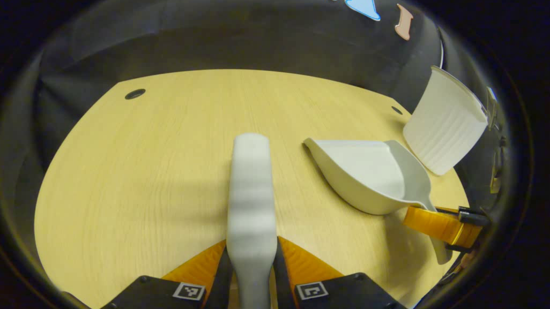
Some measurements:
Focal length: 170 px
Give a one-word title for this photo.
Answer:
Cleaning
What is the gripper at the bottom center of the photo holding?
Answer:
A long, pale white-grey handled tool
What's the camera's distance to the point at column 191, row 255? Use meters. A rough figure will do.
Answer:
0.14 m
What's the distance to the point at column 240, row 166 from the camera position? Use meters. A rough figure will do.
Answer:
0.14 m
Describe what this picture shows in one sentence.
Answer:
A fisheye view of a light wooden tabletop where one orange-fingered gripper holds a pale tool in the foreground, while another orange gripper is at the handle of a white dustpan near a white bin.
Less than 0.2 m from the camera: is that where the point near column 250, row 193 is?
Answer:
yes
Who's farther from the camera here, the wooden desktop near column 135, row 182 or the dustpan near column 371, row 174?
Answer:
the dustpan
